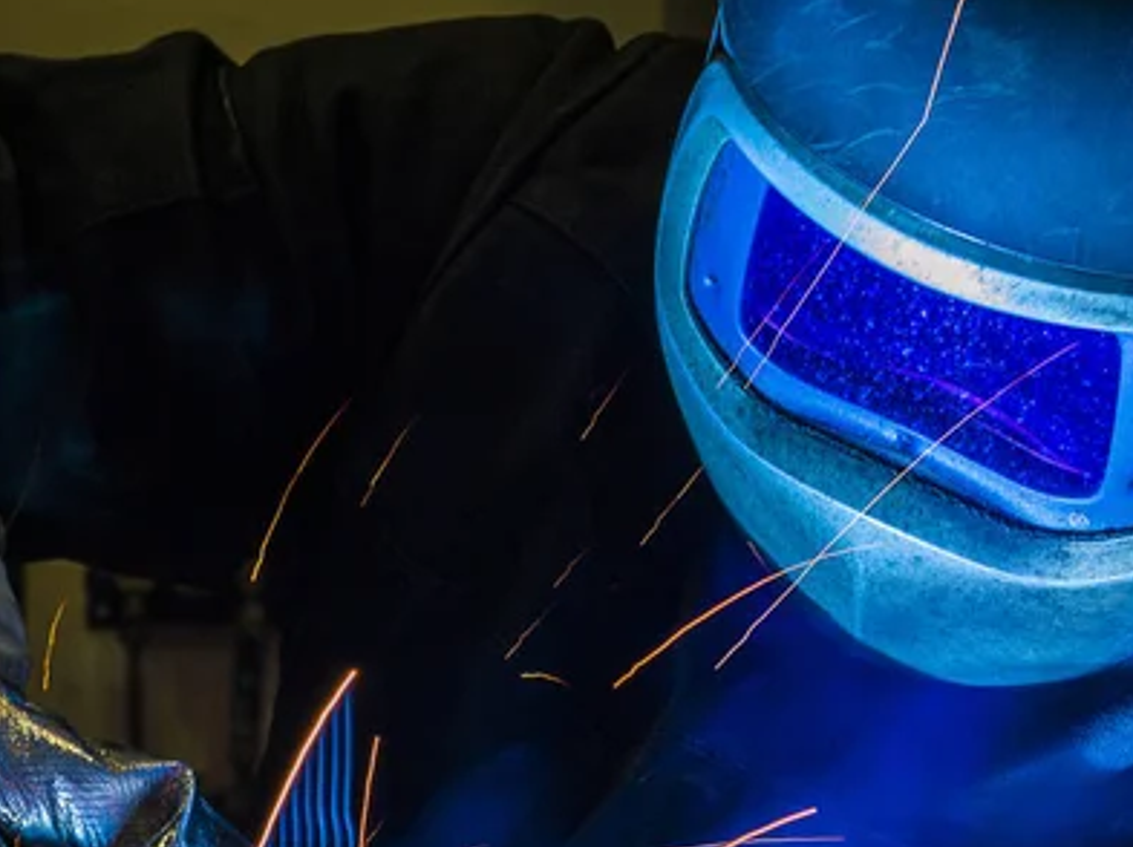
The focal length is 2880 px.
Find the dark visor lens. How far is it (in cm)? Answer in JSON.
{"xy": [912, 347], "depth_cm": 83.9}
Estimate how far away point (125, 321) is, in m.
1.017
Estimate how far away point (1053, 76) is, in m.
0.782
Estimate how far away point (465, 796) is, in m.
0.973
